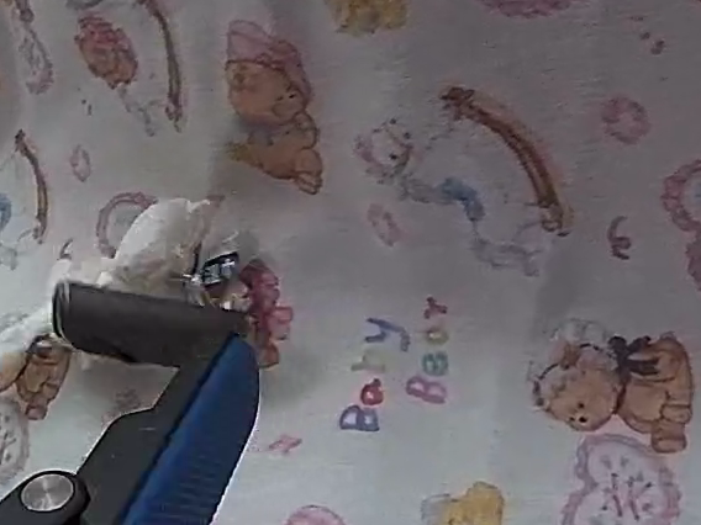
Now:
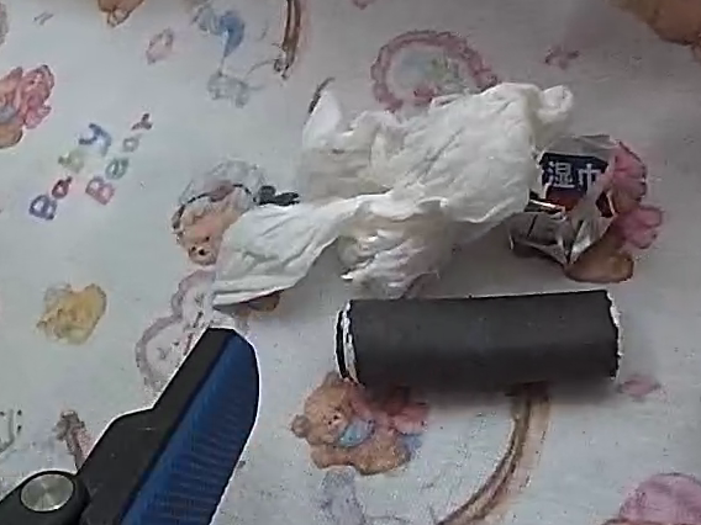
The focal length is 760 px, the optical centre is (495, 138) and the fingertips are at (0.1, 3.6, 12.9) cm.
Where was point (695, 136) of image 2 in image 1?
[311, 246]
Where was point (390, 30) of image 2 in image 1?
[104, 196]
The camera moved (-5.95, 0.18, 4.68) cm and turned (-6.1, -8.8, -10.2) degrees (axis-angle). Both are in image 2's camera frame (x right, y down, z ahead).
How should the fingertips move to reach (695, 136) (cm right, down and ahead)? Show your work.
In image 1: (311, 246)
Lens distortion: small
Without the rotation = (311, 246) rotated by (6.1, 8.8, 10.2) degrees = (423, 140)
Disparity in x = 423 - 695 = -272 px
Pixels from centre = 423 - 495 = -72 px
Depth = (focal length * move right - pixels from centre * move ahead) / disparity = (760 * (-5.95) - (-72) * 4.68) / (-272) = (-4522 - (-336.96)) / (-272) = -4185.04 / (-272) = 15.4 cm
Right of the camera: about 4.2 cm
Down from the camera: about 0.0 cm
Offset = (right, down, depth) - fingertips = (4.2, 0.0, 15.4) - (0.1, 3.6, 12.9) = (4.1, -3.6, 2.5) cm
Would the fingertips close on that exact spot? no
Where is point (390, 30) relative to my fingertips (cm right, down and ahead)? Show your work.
In image 1: (104, 196)
Lens distortion: too large to triangulate
Estimated depth: about 17.5 cm
Right of the camera = (x - centre x) * depth / focal length = (390 - 495) * 17.5 / 760 = -2.4 cm
Down from the camera = (y - centre y) * depth / focal length = (30 - 138) * 17.5 / 760 = -2.5 cm
Offset = (right, down, depth) - fingertips = (-2.4, -2.5, 17.5) - (0.1, 3.6, 12.9) = (-2.5, -6.1, 4.6) cm
Would the fingertips close on that exact spot? no
